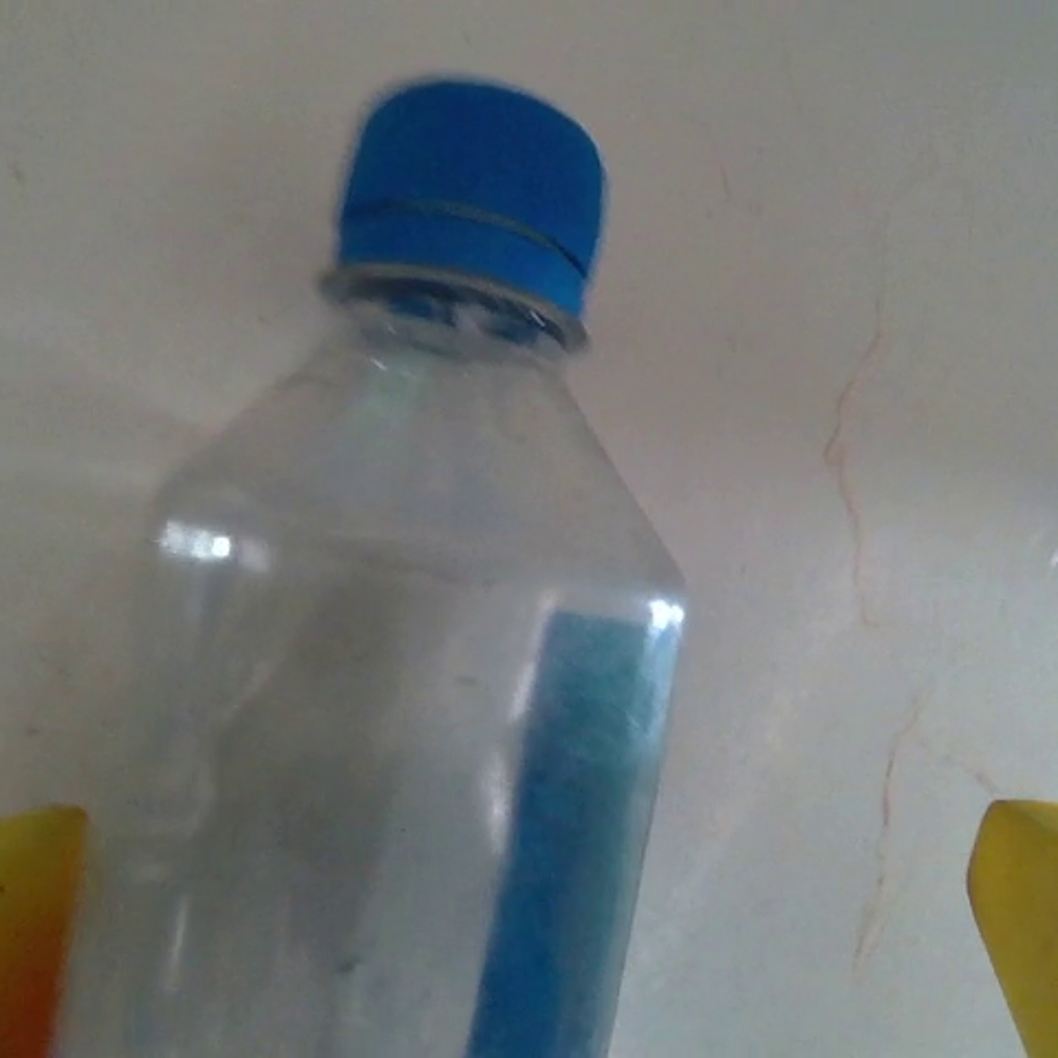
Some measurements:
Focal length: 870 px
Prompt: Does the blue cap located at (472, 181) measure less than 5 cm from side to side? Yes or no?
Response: yes

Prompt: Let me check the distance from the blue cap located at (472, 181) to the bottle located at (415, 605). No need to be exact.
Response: Close to 6 cm.

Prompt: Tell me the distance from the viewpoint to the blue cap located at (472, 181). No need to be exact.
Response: The blue cap located at (472, 181) sits about 9 cm away.

